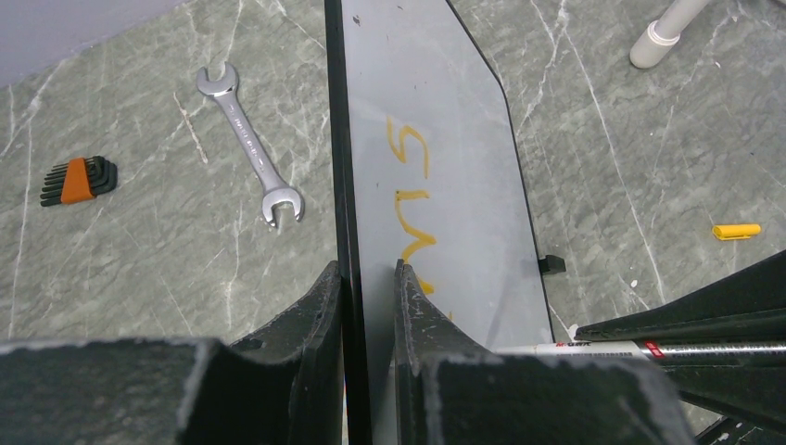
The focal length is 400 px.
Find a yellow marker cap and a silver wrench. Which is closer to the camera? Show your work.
Yellow marker cap: at (741, 231), depth ≈ 39.7 cm
Silver wrench: at (220, 90), depth ≈ 45.9 cm
Compare the depths: 39.7 < 45.9
Answer: yellow marker cap
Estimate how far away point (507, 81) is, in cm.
46.1
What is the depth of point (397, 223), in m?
0.158
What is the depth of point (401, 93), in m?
0.192
